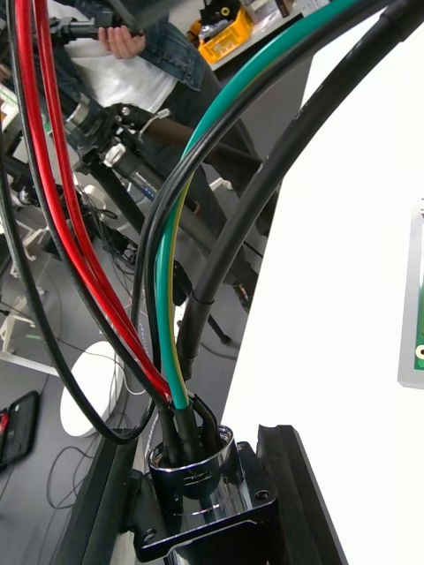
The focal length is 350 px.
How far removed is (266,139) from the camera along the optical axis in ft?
6.916

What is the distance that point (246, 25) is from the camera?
251.5 cm

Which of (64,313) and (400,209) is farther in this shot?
(64,313)

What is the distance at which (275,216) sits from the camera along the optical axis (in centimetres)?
61.9

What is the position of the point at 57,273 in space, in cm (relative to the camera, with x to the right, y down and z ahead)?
(-157.2, -8.2, 359.4)

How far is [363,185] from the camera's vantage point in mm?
519

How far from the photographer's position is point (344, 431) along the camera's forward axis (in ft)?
1.256

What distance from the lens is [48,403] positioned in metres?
2.497

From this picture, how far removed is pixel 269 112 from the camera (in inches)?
87.51

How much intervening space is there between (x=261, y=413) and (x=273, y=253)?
0.256 m

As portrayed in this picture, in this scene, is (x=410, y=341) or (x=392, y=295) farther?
(x=392, y=295)

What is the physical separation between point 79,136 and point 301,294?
1.626 feet

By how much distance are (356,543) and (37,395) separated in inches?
109.97

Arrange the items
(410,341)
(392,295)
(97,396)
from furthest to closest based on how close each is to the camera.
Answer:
(97,396) → (392,295) → (410,341)

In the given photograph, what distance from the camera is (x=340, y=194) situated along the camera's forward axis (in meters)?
0.540

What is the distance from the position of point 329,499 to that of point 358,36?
0.817 metres

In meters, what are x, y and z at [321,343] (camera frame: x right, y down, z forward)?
(0.146, 0.082, 0.450)

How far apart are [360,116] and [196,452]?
0.650m

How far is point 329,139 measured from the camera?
2.014ft

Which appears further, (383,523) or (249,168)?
(249,168)

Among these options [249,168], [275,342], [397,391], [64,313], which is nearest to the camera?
[397,391]

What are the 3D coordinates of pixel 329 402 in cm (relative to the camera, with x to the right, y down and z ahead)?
(14.3, 14.4, 40.8)

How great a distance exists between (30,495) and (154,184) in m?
2.335
